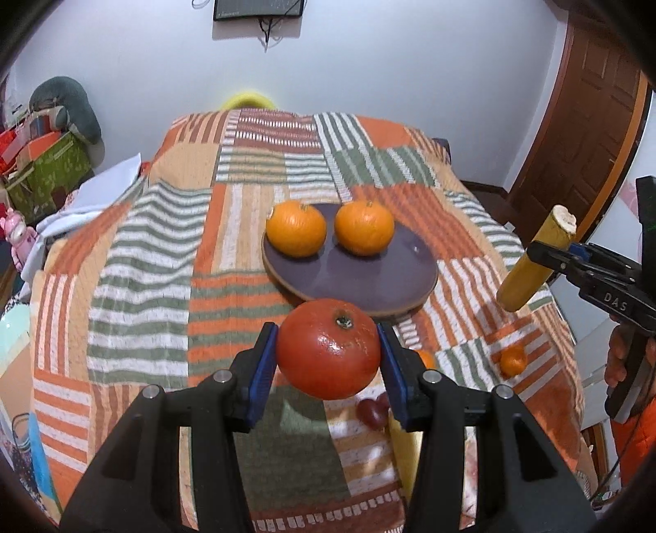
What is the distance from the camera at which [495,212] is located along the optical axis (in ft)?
5.339

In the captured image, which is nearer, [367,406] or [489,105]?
[367,406]

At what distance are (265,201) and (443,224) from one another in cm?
27.4

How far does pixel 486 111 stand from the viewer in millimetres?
1248

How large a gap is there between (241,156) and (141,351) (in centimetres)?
35.3

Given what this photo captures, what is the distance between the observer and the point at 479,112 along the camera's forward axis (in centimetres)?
125.7

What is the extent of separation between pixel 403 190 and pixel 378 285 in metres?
0.224

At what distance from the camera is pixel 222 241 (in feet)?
0.881

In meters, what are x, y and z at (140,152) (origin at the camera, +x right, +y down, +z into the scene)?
(-1.043, -0.622, 0.999)

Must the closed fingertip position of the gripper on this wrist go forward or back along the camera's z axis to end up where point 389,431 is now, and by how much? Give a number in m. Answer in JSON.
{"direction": "forward", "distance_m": 0.029}

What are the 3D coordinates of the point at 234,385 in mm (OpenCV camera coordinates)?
(-31, 39, 71)

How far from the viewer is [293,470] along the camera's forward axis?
0.132m

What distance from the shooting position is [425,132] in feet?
4.425

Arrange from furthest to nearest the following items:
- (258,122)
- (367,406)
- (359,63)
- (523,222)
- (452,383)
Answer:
1. (523,222)
2. (359,63)
3. (258,122)
4. (367,406)
5. (452,383)

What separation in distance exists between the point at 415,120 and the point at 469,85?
0.474 meters

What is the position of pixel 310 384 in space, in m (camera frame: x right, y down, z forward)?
(-0.008, 0.049, 0.095)

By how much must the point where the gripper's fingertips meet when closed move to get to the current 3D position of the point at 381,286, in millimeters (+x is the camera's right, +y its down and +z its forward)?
(54, -12, 124)

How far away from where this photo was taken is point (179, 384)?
0.161 m

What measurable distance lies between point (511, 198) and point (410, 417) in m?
2.376

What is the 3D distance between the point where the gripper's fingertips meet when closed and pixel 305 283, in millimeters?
103

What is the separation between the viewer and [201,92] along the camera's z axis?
2.946ft

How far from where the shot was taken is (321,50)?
88.6cm

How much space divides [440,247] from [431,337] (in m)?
0.140

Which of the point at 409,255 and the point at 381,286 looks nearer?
the point at 381,286

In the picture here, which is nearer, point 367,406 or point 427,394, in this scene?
point 427,394

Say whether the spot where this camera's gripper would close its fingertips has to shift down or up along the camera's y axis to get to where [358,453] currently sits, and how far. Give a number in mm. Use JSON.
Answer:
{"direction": "down", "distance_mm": 105}

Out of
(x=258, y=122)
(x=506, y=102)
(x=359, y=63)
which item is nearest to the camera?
(x=258, y=122)
